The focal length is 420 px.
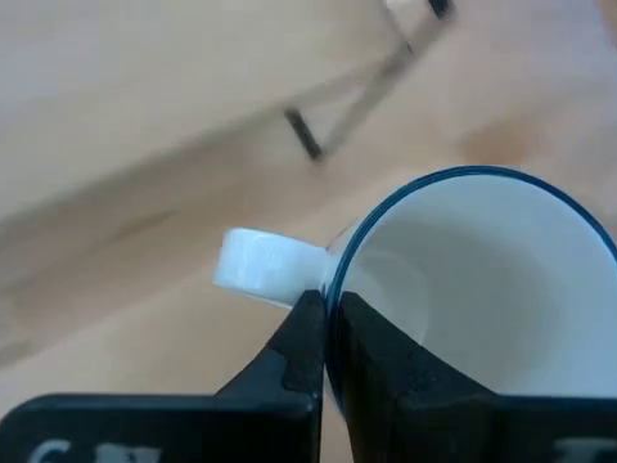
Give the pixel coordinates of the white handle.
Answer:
(259, 264)

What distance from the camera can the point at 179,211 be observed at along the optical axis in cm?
30.9

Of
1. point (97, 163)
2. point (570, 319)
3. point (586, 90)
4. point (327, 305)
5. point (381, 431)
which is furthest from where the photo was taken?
point (586, 90)

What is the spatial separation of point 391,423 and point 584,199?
46.4 centimetres

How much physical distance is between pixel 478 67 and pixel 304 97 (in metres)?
0.194

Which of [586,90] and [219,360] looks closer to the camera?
[219,360]

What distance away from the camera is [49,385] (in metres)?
0.262

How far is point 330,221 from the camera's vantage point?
1.131ft

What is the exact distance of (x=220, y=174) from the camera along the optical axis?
0.324 metres

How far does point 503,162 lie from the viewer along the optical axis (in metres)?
0.413

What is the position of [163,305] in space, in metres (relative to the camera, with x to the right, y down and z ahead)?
(-0.104, 0.053, 0.293)

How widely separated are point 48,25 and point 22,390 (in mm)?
264

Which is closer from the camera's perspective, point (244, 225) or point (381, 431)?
point (381, 431)

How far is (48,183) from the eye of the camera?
0.284 m

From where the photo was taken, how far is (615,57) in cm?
49.1

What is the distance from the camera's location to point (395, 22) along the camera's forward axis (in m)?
0.405

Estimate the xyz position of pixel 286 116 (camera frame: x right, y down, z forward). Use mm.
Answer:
(-20, -97, 350)

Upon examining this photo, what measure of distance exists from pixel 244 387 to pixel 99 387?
262 millimetres
